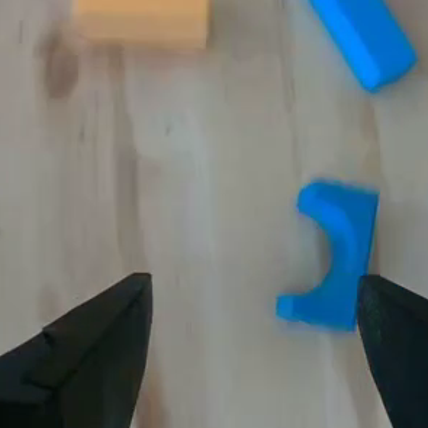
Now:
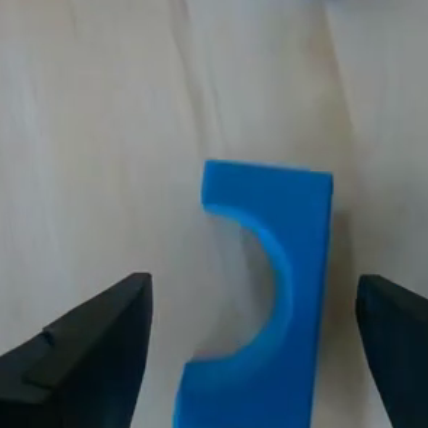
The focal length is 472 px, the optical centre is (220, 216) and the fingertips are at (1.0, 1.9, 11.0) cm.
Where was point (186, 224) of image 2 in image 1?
[285, 218]
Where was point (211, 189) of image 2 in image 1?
[305, 198]
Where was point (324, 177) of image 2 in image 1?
[373, 195]
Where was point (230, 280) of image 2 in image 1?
[307, 251]
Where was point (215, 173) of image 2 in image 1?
[311, 188]
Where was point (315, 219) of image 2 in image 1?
[366, 219]
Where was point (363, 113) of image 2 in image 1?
[391, 164]
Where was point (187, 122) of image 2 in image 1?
[289, 158]
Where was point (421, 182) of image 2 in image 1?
[420, 206]
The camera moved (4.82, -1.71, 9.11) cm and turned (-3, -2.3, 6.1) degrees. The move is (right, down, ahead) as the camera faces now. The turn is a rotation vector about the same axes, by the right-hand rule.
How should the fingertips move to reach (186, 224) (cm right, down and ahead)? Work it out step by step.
Same point in image 1: (285, 218)
Lens distortion: small
Corrected for the turn = (285, 218) rotated by (3, 2.3, -6.1) degrees = (303, 185)
Disparity in x = 303 - 186 = 117 px
Pixels from centre = 303 - 220 = 83 px
Depth = (focal length × move right - pixels from centre × move ahead) / disparity = (472 × 4.82 - 83 × 9.11) / 117 = (2275.04 - 756.13) / 117 = 1518.91 / 117 = 13.0 cm
Right of the camera = (x - centre x) × depth / focal length = (186 - 220) × 13.0 / 472 = -0.9 cm
Down from the camera = (y - centre y) × depth / focal length = (224 - 216) × 13.0 / 472 = 0.2 cm
Offset = (right, down, depth) - fingertips = (-0.9, 0.2, 13.0) - (1.0, 1.9, 11.0) = (-1.9, -1.7, 2.0) cm
Between the fingers? no
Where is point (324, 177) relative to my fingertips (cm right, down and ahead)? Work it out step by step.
Same point in image 1: (373, 195)
Lens distortion: small
Corrected for the turn = (373, 195) rotated by (3, 2.3, -6.1) degrees = (390, 152)
Disparity in x = 390 - 324 = 66 px
Pixels from centre = 390 - 220 = 170 px
Depth = (focal length × move right - pixels from centre × move ahead) / disparity = (472 × 4.82 - 170 × 9.11) / 66 = (2275.04 - 1548.7) / 66 = 726.34 / 66 = 11.0 cm
Right of the camera = (x - centre x) × depth / focal length = (324 - 220) × 11.0 / 472 = 2.4 cm
Down from the camera = (y - centre y) × depth / focal length = (177 - 216) × 11.0 / 472 = -0.9 cm
Offset = (right, down, depth) - fingertips = (2.4, -0.9, 11.0) - (1.0, 1.9, 11.0) = (1.4, -2.8, 0.0) cm
Between the fingers? no
